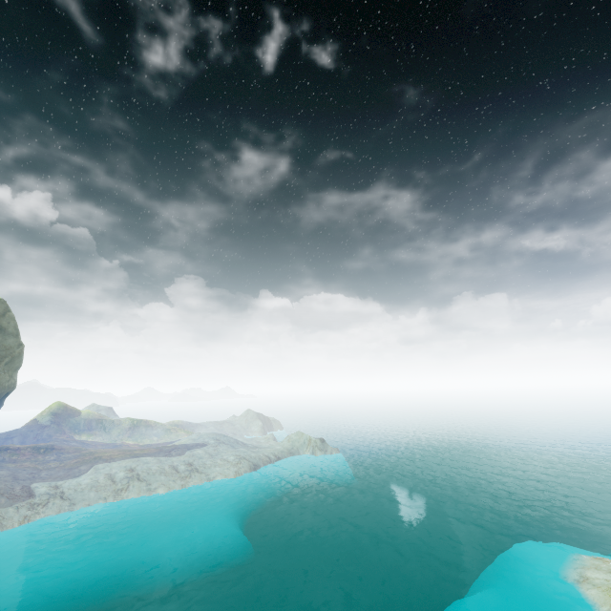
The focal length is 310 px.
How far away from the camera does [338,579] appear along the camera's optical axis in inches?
1407

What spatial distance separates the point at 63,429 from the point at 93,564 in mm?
42485

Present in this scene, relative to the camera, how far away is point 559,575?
1988cm

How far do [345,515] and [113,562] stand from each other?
33.8 m

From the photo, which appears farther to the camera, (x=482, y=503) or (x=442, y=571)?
(x=482, y=503)

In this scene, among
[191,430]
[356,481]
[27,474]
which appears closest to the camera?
[27,474]

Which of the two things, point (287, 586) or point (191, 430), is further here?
point (191, 430)

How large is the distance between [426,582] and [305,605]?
14101mm

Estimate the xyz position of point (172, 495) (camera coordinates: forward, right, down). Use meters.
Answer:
(37.78, -16.47, 23.55)

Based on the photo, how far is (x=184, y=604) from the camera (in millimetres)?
26391

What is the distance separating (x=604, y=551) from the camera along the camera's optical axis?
40656 mm

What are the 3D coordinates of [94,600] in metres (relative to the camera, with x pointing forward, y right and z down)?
(24.67, -17.00, 23.86)

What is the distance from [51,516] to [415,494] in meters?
61.5

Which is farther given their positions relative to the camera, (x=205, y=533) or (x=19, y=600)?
(x=205, y=533)

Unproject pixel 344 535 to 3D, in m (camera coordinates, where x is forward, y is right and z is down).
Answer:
(45.56, 5.77, 34.24)

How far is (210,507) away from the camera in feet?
119

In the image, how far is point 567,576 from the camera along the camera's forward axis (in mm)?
19656

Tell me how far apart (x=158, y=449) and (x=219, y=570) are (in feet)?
84.9

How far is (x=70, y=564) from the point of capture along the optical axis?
25578 mm

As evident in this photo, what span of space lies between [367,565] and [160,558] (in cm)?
2519

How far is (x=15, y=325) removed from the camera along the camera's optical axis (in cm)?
5253

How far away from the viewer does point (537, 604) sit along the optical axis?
60.1 feet

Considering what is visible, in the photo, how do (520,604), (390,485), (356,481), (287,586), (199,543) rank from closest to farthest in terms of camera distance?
(520,604) → (199,543) → (287,586) → (356,481) → (390,485)
